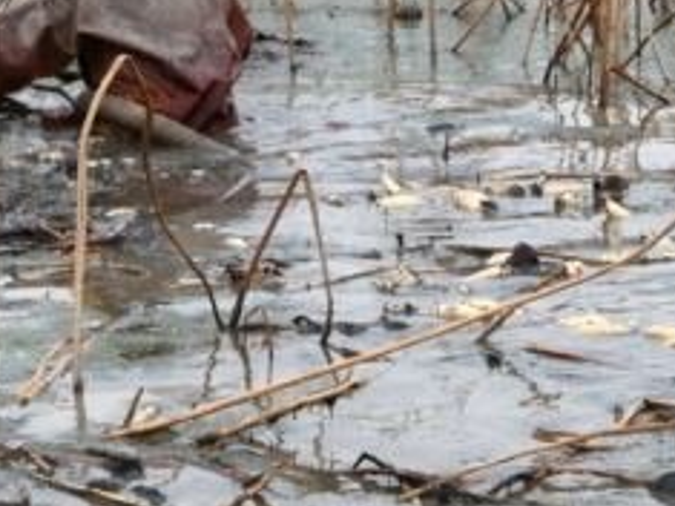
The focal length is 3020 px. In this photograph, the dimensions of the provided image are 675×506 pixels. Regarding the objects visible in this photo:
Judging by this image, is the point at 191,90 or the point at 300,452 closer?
the point at 300,452

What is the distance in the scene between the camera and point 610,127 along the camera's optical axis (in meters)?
9.99

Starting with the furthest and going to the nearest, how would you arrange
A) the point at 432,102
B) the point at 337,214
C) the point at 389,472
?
1. the point at 432,102
2. the point at 337,214
3. the point at 389,472

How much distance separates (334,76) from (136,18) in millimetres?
1516

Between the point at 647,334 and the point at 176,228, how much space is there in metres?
2.00

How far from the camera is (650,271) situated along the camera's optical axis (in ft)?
26.0

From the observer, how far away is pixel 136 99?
9898mm

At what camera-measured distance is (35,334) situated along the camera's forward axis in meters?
7.36

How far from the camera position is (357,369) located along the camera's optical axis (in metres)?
6.94

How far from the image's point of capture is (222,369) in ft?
23.1

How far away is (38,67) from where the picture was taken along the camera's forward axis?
972 cm

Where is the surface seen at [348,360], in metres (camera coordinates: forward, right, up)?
(6.27, 0.02, -0.22)

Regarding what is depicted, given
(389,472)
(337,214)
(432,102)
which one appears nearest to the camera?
(389,472)

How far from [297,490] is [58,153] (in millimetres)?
3968

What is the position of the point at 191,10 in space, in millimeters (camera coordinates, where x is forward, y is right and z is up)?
(9888, -475, 789)

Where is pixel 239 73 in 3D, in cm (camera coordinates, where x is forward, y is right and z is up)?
(1060, -34, 63)

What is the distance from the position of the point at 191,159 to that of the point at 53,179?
0.51m

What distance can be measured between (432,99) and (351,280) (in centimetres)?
282

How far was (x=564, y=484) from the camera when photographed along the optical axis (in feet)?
19.8

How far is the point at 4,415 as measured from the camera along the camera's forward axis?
6.59 meters

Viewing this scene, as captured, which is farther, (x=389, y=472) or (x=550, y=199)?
(x=550, y=199)

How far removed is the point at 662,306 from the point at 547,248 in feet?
2.48

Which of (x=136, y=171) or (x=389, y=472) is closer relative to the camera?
(x=389, y=472)
